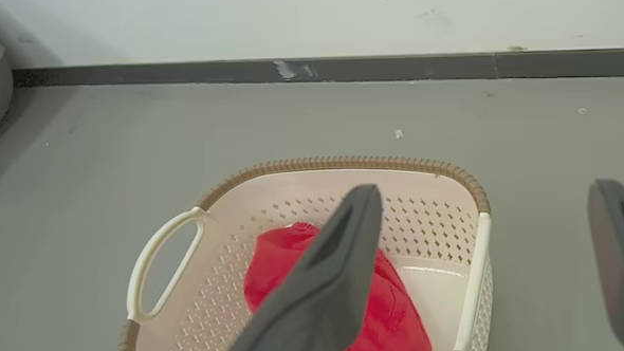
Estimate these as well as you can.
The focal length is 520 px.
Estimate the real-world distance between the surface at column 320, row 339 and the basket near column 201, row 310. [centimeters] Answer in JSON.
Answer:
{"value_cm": 45.5}
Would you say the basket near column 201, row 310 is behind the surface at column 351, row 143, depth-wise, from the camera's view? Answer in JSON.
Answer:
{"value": false}
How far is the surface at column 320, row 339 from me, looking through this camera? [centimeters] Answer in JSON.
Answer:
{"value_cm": 8.1}
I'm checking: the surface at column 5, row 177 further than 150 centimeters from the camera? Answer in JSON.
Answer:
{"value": false}
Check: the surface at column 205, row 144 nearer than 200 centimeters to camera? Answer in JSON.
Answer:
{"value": true}
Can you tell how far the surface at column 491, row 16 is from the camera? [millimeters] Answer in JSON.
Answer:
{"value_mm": 624}
